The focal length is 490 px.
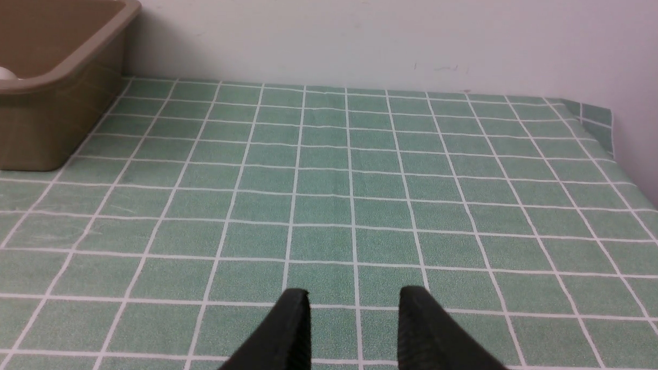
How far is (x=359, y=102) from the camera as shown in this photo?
1.850ft

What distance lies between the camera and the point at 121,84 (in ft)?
1.817

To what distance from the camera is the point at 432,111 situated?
0.555 meters

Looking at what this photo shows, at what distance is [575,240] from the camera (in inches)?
15.10

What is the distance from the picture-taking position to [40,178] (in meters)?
0.403

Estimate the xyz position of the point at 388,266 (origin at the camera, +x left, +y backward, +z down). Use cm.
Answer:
(-4.2, -34.4, 5.8)

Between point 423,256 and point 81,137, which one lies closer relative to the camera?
point 423,256

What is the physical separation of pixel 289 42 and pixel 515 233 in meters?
0.329

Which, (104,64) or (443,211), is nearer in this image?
(443,211)

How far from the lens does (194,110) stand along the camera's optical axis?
1.702ft

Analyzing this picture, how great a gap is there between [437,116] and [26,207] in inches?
15.68

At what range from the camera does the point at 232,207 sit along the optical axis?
38.8cm

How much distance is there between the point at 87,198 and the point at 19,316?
0.116 m

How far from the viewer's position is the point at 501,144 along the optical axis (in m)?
0.503

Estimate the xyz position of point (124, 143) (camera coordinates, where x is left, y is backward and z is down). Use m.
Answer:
(0.187, -0.456, -0.038)

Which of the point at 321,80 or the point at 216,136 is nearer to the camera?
the point at 216,136

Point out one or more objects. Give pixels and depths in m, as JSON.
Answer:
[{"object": "box", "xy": [43, 118], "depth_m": 0.375}]

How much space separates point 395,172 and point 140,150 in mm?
231
